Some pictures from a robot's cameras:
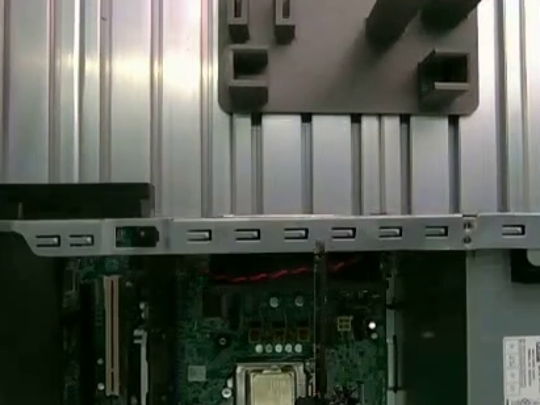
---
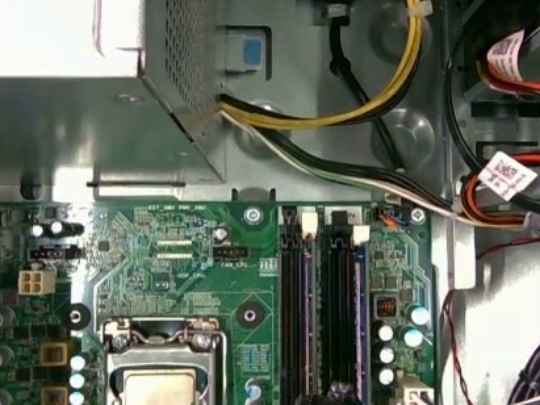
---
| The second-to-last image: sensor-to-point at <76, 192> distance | 11 inches |
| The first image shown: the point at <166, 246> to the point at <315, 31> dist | 10 inches |
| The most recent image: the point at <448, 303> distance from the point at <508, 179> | 4 inches |
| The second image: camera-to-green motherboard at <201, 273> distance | 9 inches |
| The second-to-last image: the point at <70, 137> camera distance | 16 inches |
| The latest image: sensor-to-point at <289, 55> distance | 10 inches |
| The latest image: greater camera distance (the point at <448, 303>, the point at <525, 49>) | the point at <448, 303> |
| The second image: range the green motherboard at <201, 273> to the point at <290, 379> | 2 inches |
